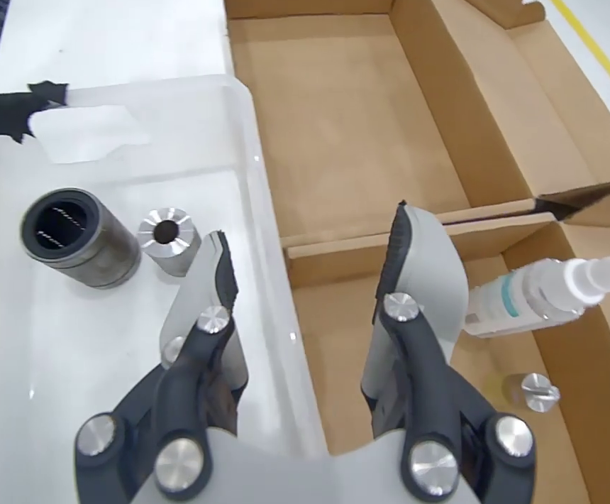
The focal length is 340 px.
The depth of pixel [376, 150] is three hundred thirty-six millimetres.
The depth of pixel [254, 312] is two hundred seventy-eight millimetres.
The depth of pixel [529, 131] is three hundred three millimetres.
